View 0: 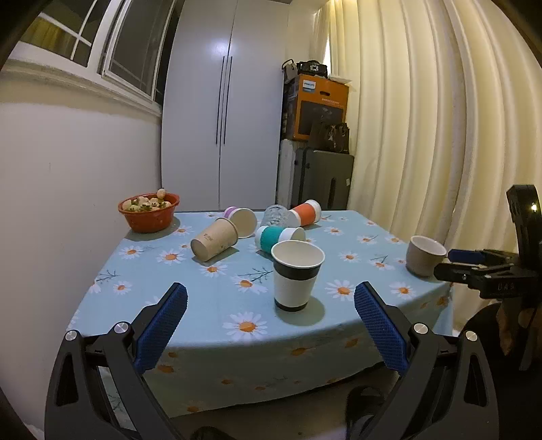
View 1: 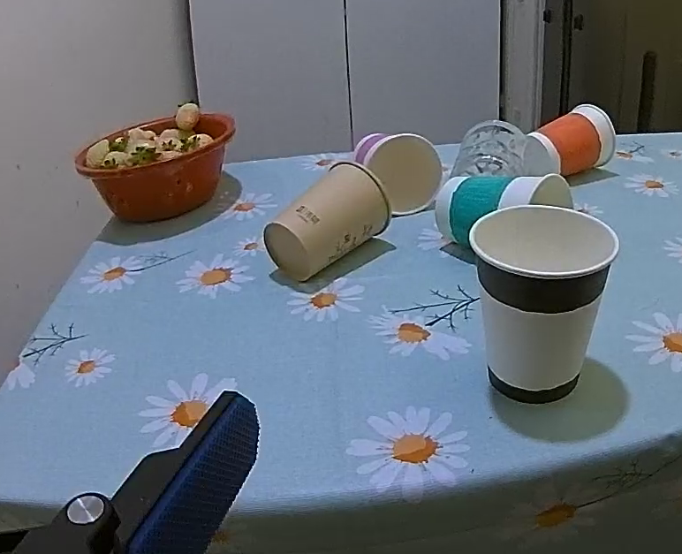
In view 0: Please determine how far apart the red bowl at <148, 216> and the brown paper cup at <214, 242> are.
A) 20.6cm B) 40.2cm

A

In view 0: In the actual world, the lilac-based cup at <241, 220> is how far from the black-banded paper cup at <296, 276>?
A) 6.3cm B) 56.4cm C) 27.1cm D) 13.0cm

C

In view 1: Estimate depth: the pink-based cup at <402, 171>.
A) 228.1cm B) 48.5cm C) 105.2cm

B

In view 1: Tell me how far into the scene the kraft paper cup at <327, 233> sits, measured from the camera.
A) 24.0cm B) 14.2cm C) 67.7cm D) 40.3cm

D

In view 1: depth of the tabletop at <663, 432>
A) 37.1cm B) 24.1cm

B

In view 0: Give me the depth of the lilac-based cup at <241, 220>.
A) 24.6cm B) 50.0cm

B

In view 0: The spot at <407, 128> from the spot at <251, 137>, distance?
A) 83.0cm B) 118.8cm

B

